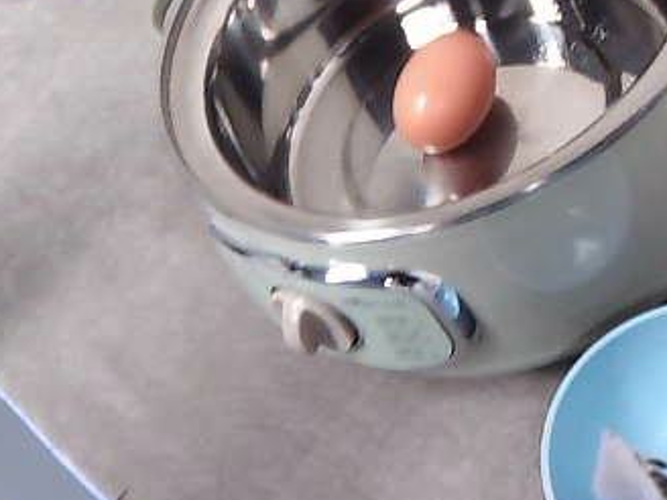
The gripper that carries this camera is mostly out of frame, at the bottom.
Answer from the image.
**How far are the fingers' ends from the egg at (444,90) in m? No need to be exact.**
0.30 metres

